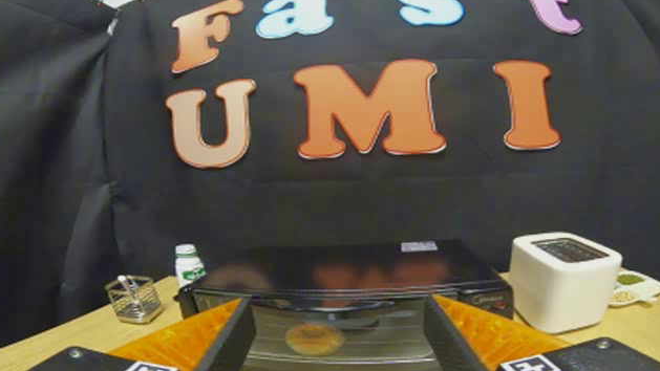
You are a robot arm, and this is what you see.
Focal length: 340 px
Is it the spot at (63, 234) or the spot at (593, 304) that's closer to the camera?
the spot at (593, 304)
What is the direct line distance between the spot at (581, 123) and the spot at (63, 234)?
1.436 metres
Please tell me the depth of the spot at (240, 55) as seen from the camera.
0.838 metres
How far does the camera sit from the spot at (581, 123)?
0.677 metres
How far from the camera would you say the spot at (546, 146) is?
0.707 metres
